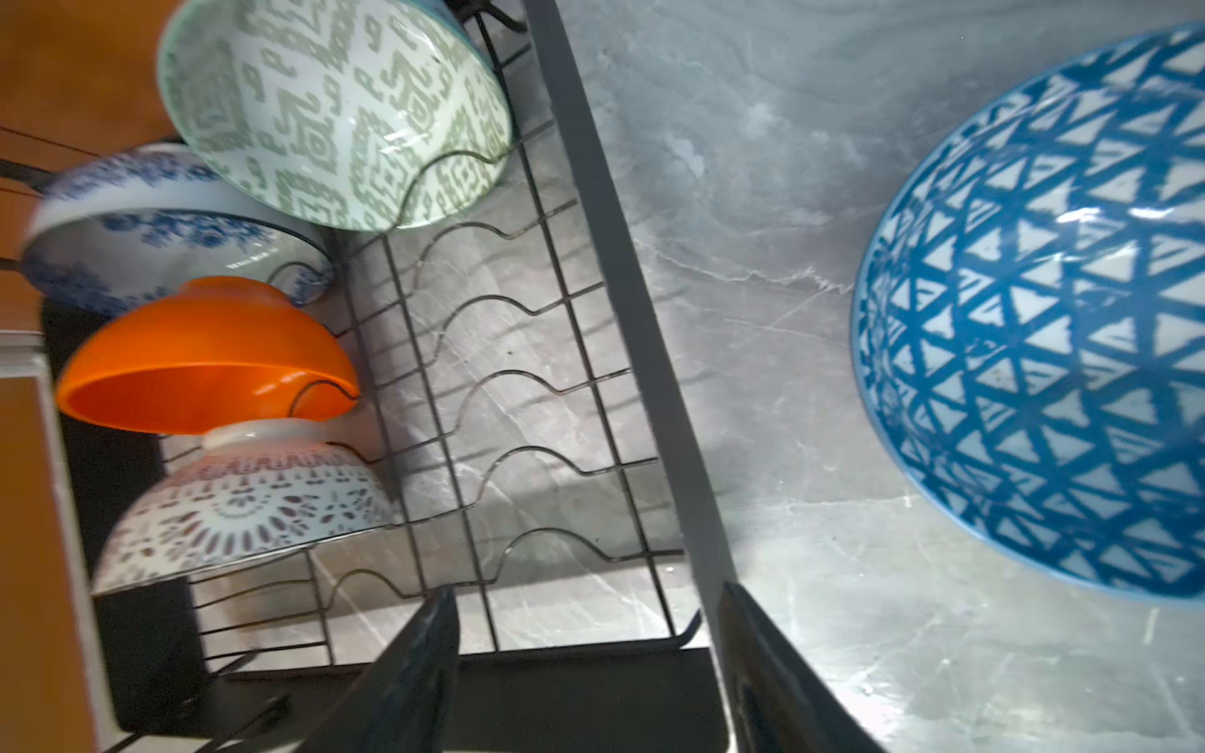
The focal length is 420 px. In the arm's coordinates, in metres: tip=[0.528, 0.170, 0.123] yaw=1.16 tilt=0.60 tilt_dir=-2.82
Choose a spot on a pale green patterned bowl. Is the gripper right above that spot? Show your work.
Pale green patterned bowl: pixel (320, 95)
Going straight down, the gripper lands at: (681, 476)
Offset right in the picture ≈ -0.148 m
Offset up in the picture ≈ 0.160 m
Picture right, in the arm's axes = (cos(yaw), sin(yaw)) = (cos(1.16), sin(1.16)) = (0.399, 0.917)
Picture up, in the arm's axes = (-sin(yaw), cos(yaw)) = (-0.917, 0.399)
Move = offset right × picture right + offset up × picture up = -0.148 × (0.399, 0.917) + 0.160 × (-0.917, 0.399) = (-0.206, -0.072) m
New position = tip + move = (0.528, 0.170) + (-0.206, -0.072) = (0.322, 0.098) m
Distance to move = √((-0.206)² + (-0.072)²) = 0.218 m
Lined up (within 0.02 m)? 0.218 ≥ 0.02, so no
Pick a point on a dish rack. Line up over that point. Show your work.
Dish rack: pixel (516, 425)
Going straight down, the gripper lands at: (681, 476)
Offset right in the picture ≈ -0.086 m
Offset up in the picture ≈ 0.017 m
Picture right, in the arm's axes = (cos(yaw), sin(yaw)) = (cos(1.16), sin(1.16)) = (0.399, 0.917)
Picture up, in the arm's axes = (-sin(yaw), cos(yaw)) = (-0.917, 0.399)
Move = offset right × picture right + offset up × picture up = -0.086 × (0.399, 0.917) + 0.017 × (-0.917, 0.399) = (-0.050, -0.072) m
New position = tip + move = (0.528, 0.170) + (-0.050, -0.072) = (0.478, 0.098) m
Distance to move = √((-0.050)² + (-0.072)²) = 0.088 m
Lined up already (within 0.02 m)? 0.088 ≥ 0.02, so no
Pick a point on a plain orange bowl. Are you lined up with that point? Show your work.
Plain orange bowl: pixel (211, 356)
Going straight down, the gripper lands at: (681, 476)
Offset right in the picture ≈ -0.186 m
Offset up in the picture ≈ 0.051 m
Picture right, in the arm's axes = (cos(yaw), sin(yaw)) = (cos(1.16), sin(1.16)) = (0.399, 0.917)
Picture up, in the arm's axes = (-sin(yaw), cos(yaw)) = (-0.917, 0.399)
Move = offset right × picture right + offset up × picture up = -0.186 × (0.399, 0.917) + 0.051 × (-0.917, 0.399) = (-0.121, -0.150) m
New position = tip + move = (0.528, 0.170) + (-0.121, -0.150) = (0.407, 0.020) m
Distance to move = √((-0.121)² + (-0.150)²) = 0.193 m
Lined up (within 0.02 m)? 0.193 ≥ 0.02, so no
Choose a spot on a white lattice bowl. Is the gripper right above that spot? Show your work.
White lattice bowl: pixel (273, 492)
Going straight down, the gripper lands at: (681, 476)
Offset right in the picture ≈ -0.160 m
Offset up in the picture ≈ -0.004 m
Picture right, in the arm's axes = (cos(yaw), sin(yaw)) = (cos(1.16), sin(1.16)) = (0.399, 0.917)
Picture up, in the arm's axes = (-sin(yaw), cos(yaw)) = (-0.917, 0.399)
Move = offset right × picture right + offset up × picture up = -0.160 × (0.399, 0.917) + (-0.004) × (-0.917, 0.399) = (-0.060, -0.148) m
New position = tip + move = (0.528, 0.170) + (-0.060, -0.148) = (0.468, 0.022) m
Distance to move = √((-0.060)² + (-0.148)²) = 0.160 m
Lined up (within 0.02 m)? 0.160 ≥ 0.02, so no
